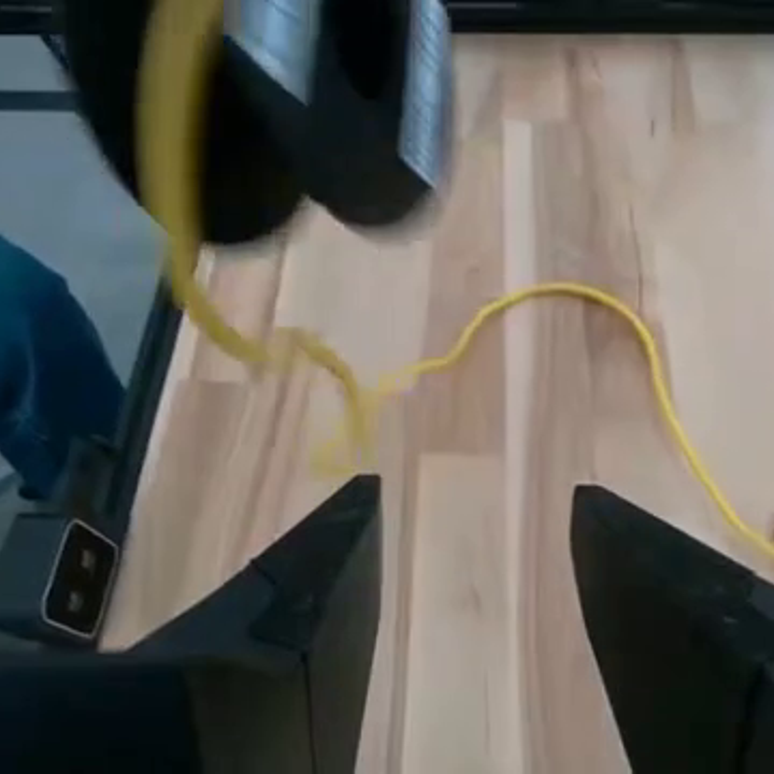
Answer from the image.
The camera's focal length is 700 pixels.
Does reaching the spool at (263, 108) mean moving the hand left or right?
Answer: Going by the photo, left.
